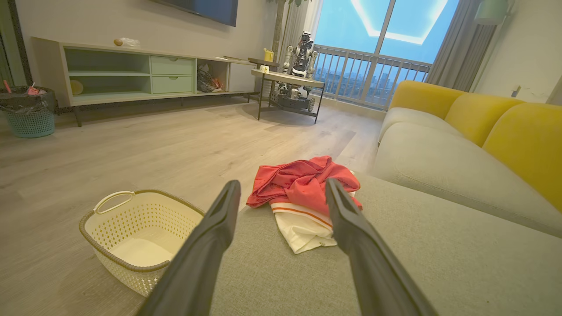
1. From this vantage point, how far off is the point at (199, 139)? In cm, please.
153.6 cm.
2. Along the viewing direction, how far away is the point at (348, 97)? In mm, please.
4014 mm.
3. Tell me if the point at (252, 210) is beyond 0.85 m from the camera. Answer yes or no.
No.
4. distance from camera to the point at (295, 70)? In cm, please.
291.3 cm.
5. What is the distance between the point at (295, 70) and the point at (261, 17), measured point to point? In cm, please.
105.3 cm.
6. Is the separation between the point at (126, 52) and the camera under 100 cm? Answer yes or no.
No.
